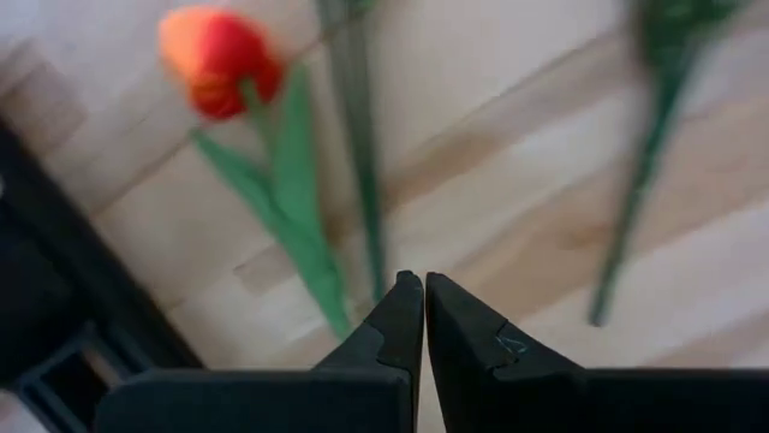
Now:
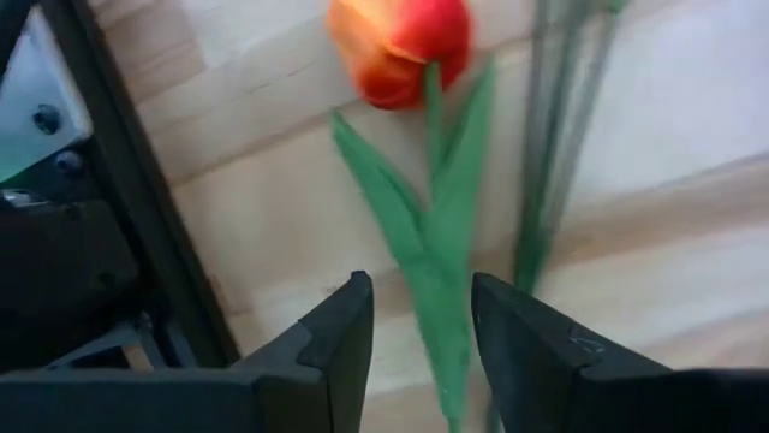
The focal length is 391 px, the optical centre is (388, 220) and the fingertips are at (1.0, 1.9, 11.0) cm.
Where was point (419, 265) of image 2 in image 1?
[290, 236]
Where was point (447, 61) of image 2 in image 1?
[258, 73]
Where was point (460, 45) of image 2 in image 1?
[259, 60]
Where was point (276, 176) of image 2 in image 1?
[168, 190]
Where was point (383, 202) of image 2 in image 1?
[251, 192]
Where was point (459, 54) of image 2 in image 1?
[267, 66]
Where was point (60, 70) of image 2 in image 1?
out of view
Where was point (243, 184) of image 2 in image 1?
[145, 203]
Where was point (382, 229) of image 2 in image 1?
[258, 213]
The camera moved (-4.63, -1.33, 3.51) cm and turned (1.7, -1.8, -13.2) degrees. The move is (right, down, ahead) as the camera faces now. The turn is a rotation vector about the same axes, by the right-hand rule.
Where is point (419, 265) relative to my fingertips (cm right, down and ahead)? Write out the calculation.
Same point in image 1: (290, 236)
Lens distortion: small
Corrected for the turn = (290, 236) rotated by (-1.7, 1.8, 13.2) degrees = (300, 226)
Disparity in x = 300 - 419 = -119 px
Pixels from centre = 300 - 388 = -88 px
Depth = (focal length × move right - pixels from centre × move ahead) / disparity = (391 × (-4.63) - (-88) × 3.51) / (-119) = (-1810.33 - (-308.88)) / (-119) = -1501.45 / (-119) = 12.6 cm
Right of the camera = (x - centre x) × depth / focal length = (419 - 388) × 12.6 / 391 = 1.0 cm
Down from the camera = (y - centre y) × depth / focal length = (265 - 220) × 12.6 / 391 = 1.5 cm
From the fingertips = (right, down, depth) - fingertips = (1.0, 1.5, 12.6) - (1.0, 1.9, 11.0) = (0.0, -0.4, 1.6) cm
Is that point where the fingertips would close? no
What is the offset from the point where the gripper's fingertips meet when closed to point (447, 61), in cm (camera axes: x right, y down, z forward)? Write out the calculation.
Same point in image 1: (258, 73)
Lens distortion: small
Corrected for the turn = (258, 73) rotated by (-1.7, 1.8, 13.2) degrees = (308, 63)
Disparity in x = 308 - 447 = -139 px
Pixels from centre = 308 - 388 = -80 px
Depth = (focal length × move right - pixels from centre × move ahead) / disparity = (391 × (-4.63) - (-80) × 3.51) / (-139) = (-1810.33 - (-280.8)) / (-139) = -1529.53 / (-139) = 11.0 cm
Right of the camera = (x - centre x) × depth / focal length = (447 - 388) × 11.0 / 391 = 1.7 cm
Down from the camera = (y - centre y) × depth / focal length = (61 - 220) × 11.0 / 391 = -4.5 cm
From the fingertips = (right, down, depth) - fingertips = (1.7, -4.5, 11.0) - (1.0, 1.9, 11.0) = (0.7, -6.4, 0.0) cm
Is that point where the fingertips would close? no
